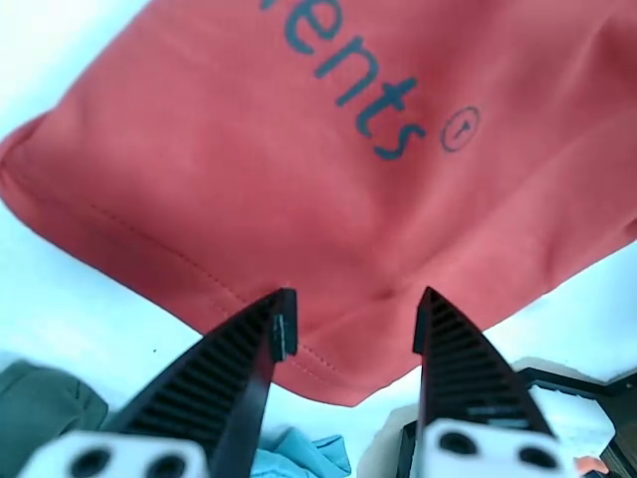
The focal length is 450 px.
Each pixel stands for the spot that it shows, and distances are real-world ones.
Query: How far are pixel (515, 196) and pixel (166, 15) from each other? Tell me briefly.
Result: About 11.1 cm apart.
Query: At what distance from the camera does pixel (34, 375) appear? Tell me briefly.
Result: 14.5 cm.
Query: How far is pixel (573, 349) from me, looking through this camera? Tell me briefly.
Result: Depth: 20.2 cm.
